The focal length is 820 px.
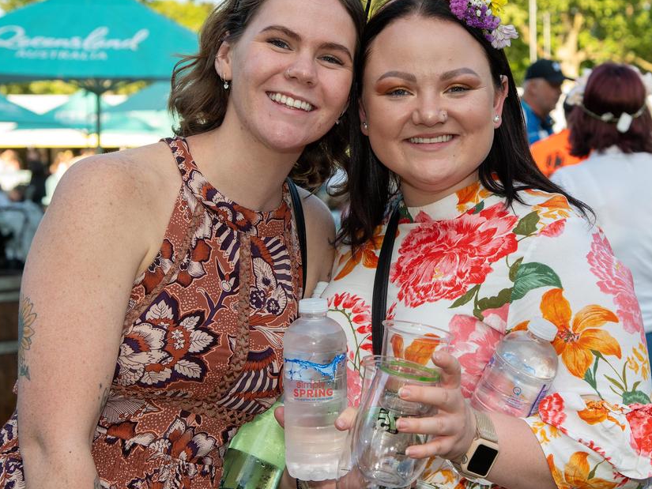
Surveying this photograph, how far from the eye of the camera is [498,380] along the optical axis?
210 centimetres

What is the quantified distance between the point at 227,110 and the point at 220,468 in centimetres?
107

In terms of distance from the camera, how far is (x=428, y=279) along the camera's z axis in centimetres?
238

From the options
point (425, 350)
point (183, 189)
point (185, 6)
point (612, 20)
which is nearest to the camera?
point (425, 350)

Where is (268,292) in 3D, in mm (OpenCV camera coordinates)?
(-166, 139, 2364)

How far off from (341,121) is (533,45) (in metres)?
29.8

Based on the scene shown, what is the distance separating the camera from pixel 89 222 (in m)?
2.00

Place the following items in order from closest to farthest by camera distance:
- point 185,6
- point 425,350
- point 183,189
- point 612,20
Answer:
point 425,350 → point 183,189 → point 612,20 → point 185,6

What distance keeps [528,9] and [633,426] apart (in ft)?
116

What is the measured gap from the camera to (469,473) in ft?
6.55

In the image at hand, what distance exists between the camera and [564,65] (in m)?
37.3

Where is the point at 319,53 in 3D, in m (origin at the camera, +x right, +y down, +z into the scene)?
(-0.02, -0.56, 2.41)

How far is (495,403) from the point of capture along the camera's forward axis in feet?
6.86

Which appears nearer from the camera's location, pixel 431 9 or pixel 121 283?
pixel 121 283

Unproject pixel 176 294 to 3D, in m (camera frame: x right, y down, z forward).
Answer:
(-0.39, 0.13, 2.13)

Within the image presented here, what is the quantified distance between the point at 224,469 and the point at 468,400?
0.72 meters

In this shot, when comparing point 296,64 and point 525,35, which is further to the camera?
point 525,35

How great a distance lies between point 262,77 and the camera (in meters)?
2.37

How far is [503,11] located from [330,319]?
1087 mm

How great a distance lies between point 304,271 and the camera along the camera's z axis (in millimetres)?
2582

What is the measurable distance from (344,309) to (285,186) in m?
0.49

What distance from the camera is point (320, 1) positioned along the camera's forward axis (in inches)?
95.4

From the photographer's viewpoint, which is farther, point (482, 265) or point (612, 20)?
point (612, 20)
